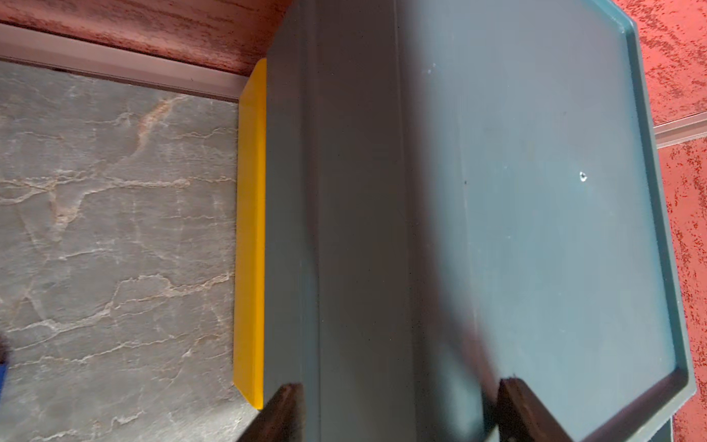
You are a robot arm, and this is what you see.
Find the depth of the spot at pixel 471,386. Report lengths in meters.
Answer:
Approximately 0.084 m.
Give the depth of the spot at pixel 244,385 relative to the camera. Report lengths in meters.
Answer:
Approximately 0.232 m.
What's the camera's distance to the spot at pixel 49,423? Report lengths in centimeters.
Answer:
Approximately 22.7 cm.
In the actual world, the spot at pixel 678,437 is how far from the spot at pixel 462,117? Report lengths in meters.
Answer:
Approximately 0.800 m.
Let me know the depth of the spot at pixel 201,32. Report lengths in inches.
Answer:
Approximately 10.4 in.
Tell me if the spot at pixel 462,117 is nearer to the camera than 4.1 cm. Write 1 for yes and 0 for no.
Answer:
0
